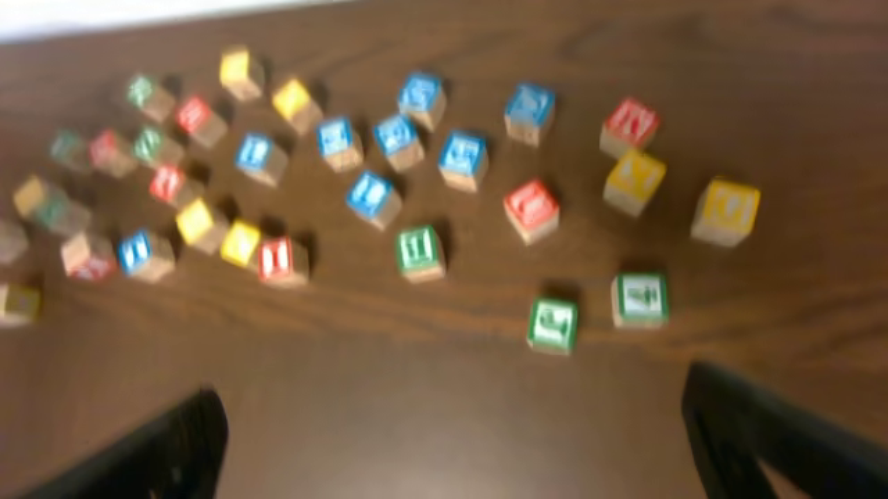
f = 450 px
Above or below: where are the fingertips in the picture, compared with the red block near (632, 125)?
Below
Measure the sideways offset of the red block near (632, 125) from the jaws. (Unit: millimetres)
140mm to the right
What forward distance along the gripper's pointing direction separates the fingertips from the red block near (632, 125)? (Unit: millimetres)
About 266mm
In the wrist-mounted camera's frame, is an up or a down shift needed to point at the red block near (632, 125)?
Up
